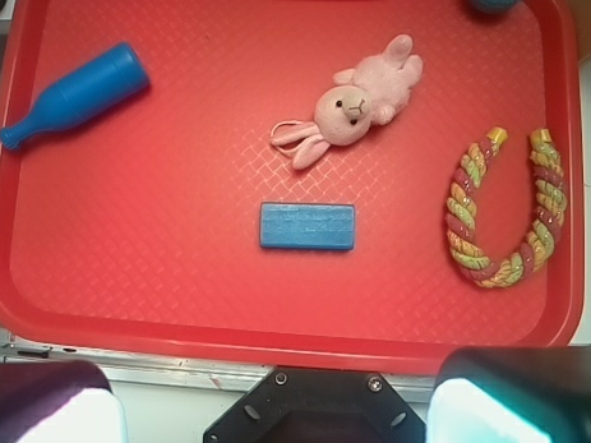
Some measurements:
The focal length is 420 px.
Relative to the camera, point 266,266 sits at a depth of 293 millimetres.
In this image, the depth of the flat blue block at pixel 309,225 is roughly 286 millimetres.
From the lens, point 55,54 is about 306 millimetres away.
The segment joining the flat blue block at pixel 309,225 and point 403,365 has a length of 112 millimetres.
The camera's distance to point 557,56 is greater than its distance to the pink bunny at pixel 355,111 by 49 millimetres.
The range from the camera to the tray at pixel 254,338 is 282 millimetres.
